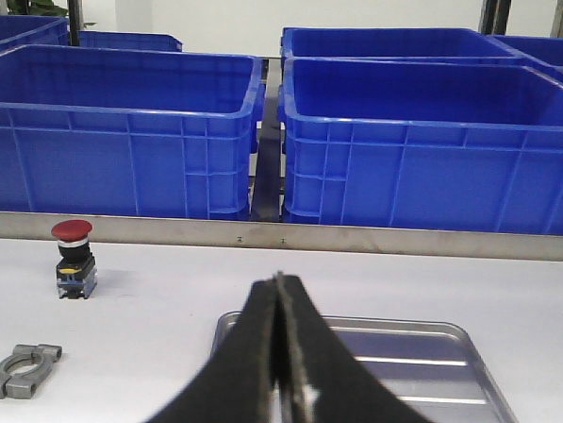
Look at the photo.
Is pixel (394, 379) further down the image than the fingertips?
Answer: yes
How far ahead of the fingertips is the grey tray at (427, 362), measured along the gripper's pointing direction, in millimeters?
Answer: 232 mm
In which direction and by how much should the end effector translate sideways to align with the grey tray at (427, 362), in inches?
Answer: right 5.3 in
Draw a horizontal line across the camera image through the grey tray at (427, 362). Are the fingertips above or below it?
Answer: above
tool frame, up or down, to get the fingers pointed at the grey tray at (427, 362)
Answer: down
